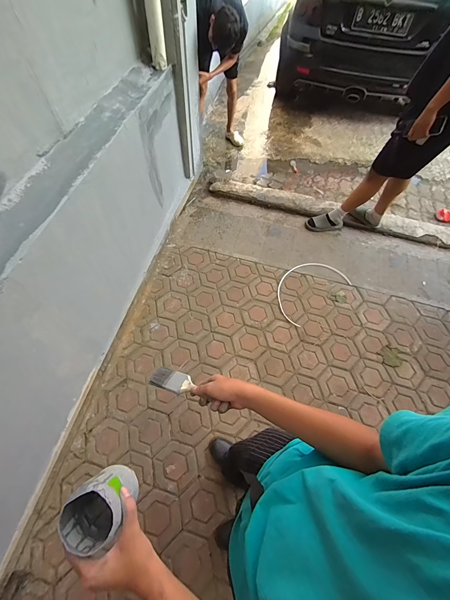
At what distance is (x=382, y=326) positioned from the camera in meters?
1.727

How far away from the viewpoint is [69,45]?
1089mm

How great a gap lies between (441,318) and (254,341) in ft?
4.111

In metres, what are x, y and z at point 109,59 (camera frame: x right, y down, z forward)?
(-0.556, -1.160, 1.333)

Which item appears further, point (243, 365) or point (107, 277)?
point (243, 365)

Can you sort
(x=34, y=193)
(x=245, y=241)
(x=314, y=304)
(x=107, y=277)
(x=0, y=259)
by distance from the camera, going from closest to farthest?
(x=0, y=259), (x=34, y=193), (x=107, y=277), (x=314, y=304), (x=245, y=241)

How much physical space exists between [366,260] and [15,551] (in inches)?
96.50

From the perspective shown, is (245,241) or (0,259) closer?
(0,259)

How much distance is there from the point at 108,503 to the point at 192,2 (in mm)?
2310

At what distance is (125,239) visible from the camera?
5.007 feet

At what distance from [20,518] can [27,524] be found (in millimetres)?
56

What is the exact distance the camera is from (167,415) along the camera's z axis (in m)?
1.419

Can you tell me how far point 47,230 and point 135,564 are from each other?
3.070 feet

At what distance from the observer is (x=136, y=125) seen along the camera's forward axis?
1.376 meters

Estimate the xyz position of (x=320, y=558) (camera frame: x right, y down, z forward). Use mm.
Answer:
(102, 275, 294)

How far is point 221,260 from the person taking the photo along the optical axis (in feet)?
6.461

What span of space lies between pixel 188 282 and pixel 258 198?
38.73 inches

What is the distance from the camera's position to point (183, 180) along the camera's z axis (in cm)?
225.9

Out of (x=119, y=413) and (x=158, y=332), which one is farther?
(x=158, y=332)

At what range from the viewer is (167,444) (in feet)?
4.451

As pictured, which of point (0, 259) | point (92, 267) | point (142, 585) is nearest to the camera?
point (142, 585)

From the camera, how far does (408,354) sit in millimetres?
1636

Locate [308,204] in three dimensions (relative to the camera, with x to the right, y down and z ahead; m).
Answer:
(0.691, -0.784, 2.277)
